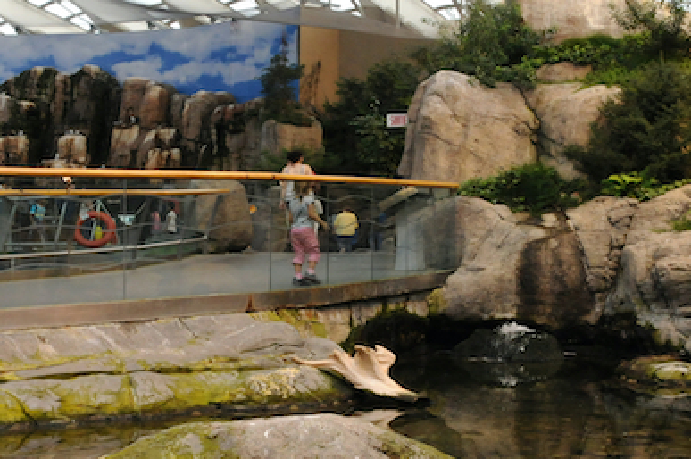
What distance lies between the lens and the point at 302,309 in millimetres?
11907

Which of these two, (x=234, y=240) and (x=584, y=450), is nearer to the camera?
(x=584, y=450)

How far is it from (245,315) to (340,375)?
145cm

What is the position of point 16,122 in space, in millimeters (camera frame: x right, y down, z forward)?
(-8795, -2865, 27915)

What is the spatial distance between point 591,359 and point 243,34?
15.2 meters

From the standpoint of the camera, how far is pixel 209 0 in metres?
35.4

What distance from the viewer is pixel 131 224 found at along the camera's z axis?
1041 centimetres

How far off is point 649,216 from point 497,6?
21.9 feet

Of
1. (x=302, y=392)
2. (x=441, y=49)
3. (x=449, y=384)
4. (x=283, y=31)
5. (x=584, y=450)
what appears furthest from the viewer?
(x=283, y=31)

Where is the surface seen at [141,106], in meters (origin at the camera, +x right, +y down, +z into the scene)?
(-5.39, -3.26, 27.55)

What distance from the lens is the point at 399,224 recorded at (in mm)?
14037

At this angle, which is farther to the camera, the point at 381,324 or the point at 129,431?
the point at 381,324

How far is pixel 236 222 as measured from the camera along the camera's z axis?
11.2m

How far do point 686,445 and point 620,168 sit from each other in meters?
8.61

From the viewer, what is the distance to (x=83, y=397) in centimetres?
887

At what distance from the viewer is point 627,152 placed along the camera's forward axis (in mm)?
16410

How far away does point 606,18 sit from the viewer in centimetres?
1996

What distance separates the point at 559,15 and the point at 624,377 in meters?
10.2

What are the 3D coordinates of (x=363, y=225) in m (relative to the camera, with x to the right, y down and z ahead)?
(0.23, -0.04, 13.18)

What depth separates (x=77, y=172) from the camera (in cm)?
1001

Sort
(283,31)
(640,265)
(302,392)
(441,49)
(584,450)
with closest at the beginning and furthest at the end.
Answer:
(584,450), (302,392), (640,265), (441,49), (283,31)

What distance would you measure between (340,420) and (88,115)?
76.6ft

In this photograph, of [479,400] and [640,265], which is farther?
[640,265]
